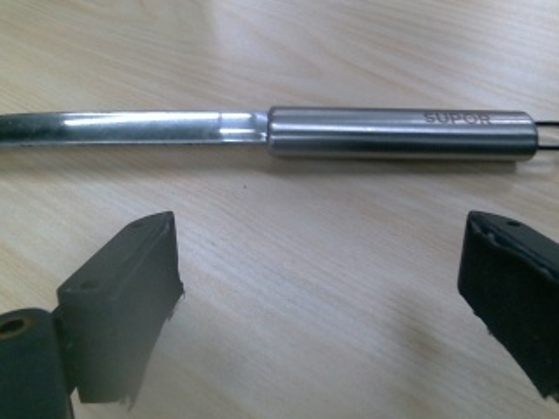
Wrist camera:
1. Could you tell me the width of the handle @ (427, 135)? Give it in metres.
About 0.018 m
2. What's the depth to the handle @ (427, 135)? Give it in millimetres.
About 141 mm
